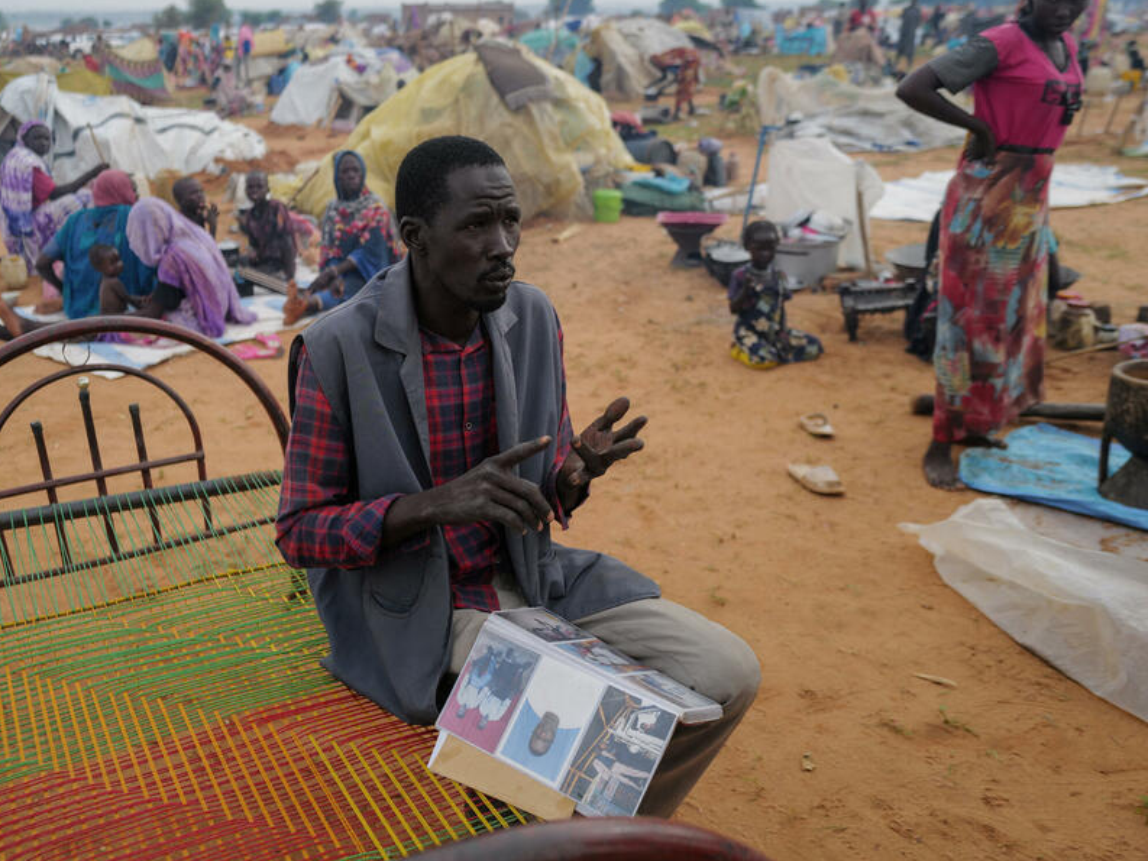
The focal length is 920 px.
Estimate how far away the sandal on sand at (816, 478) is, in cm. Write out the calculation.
Endpoints: (790, 476), (842, 482)
True size ~ 26.3 cm
Size in pixels = sqrt((842 - 790)**2 + (482 - 476)**2) = 52 px
Depth = focal length * true size / size in pixels = 920 * 26.3 / 52 = 465.3 cm
